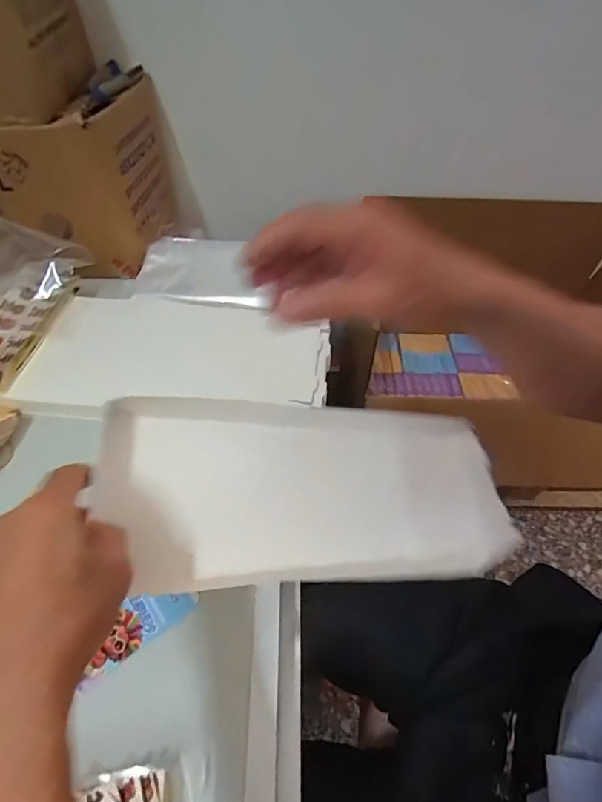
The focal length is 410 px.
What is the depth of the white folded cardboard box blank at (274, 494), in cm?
37.4
